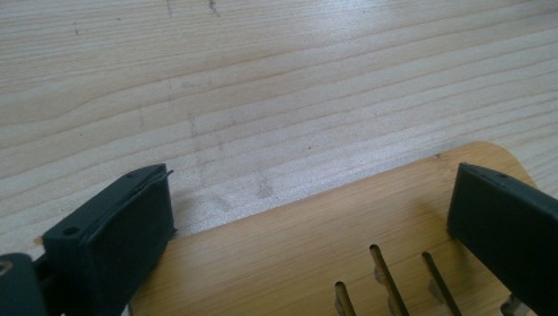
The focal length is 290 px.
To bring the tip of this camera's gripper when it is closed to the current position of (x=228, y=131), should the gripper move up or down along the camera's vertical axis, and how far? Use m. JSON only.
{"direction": "up", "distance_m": 0.018}

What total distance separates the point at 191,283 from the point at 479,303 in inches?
3.45

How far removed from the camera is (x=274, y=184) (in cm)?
10.7

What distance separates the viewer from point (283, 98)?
0.403 feet

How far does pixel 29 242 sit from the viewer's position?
0.305ft

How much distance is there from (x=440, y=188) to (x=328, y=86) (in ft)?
0.201

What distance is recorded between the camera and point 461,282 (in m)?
0.089

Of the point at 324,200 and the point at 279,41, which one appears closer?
the point at 324,200

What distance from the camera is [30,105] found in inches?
4.44

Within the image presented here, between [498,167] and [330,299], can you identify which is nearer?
[330,299]

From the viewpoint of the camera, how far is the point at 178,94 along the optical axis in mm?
120

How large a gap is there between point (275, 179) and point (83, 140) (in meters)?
0.075

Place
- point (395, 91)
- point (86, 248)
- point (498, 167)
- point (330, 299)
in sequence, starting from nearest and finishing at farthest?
point (86, 248), point (330, 299), point (498, 167), point (395, 91)

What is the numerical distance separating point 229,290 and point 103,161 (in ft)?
0.220

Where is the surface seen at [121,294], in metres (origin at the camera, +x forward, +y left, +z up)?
(0.062, 0.034, -0.030)

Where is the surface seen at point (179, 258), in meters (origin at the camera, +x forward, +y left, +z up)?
(0.084, 0.029, -0.030)

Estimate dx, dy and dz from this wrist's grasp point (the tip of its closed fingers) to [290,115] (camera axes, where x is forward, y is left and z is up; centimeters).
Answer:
(0.6, 0.5, 2.5)

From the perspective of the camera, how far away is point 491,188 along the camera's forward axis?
2.73 inches

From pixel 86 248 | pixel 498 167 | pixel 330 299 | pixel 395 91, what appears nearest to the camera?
pixel 86 248

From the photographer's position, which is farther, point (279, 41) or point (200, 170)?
point (279, 41)

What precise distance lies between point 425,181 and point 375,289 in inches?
1.68

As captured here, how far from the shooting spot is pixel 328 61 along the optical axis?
0.437ft

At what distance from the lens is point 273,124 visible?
0.117m

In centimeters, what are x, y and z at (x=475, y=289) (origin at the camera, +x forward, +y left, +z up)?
(8.8, -6.1, -4.1)

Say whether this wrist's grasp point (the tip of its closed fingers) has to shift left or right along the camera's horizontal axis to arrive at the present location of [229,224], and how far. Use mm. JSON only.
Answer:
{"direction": "left", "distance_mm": 26}

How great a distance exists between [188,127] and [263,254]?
0.059 m

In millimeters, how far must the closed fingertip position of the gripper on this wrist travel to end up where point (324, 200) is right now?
19
